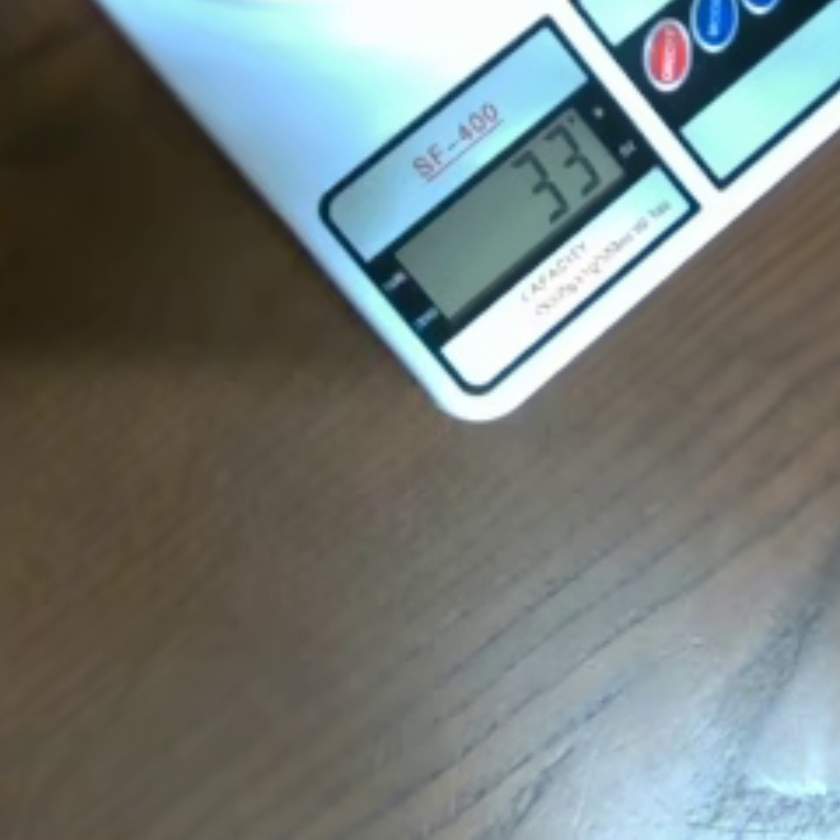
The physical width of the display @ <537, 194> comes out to 2 cm.
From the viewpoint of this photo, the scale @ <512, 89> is 25 cm away.
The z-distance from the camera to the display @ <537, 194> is 25 cm.
